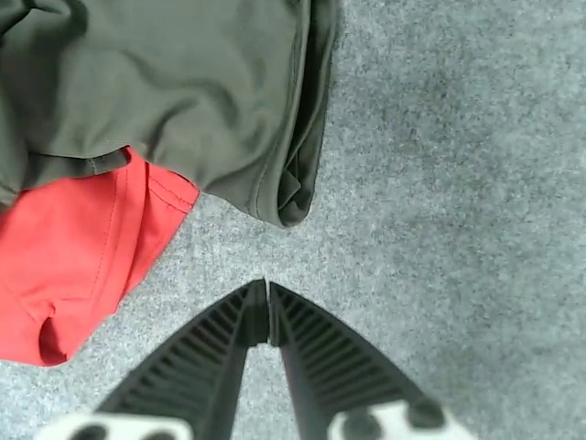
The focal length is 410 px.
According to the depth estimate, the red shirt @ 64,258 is 9 inches from the camera.
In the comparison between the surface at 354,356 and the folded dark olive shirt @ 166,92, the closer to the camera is the surface at 354,356.
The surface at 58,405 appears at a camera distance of 11 inches.
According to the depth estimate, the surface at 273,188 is 8 inches from the camera.
